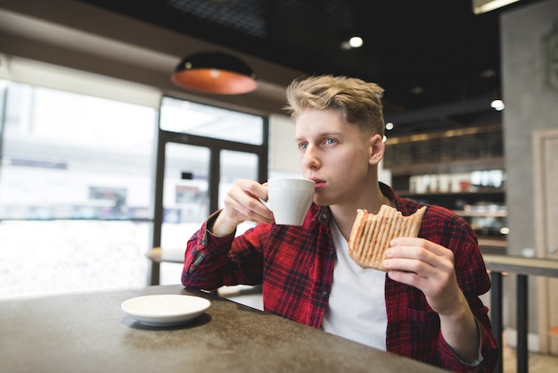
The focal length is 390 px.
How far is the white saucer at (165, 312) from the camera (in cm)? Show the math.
Opposite edges: (121, 307), (210, 307)
Actual size ~ 19.6 cm
Apparent size = 210 - 121 = 89 px
Distance from the camera = focal length * actual size / apparent size = 390 * 19.6 / 89 = 85.9 cm
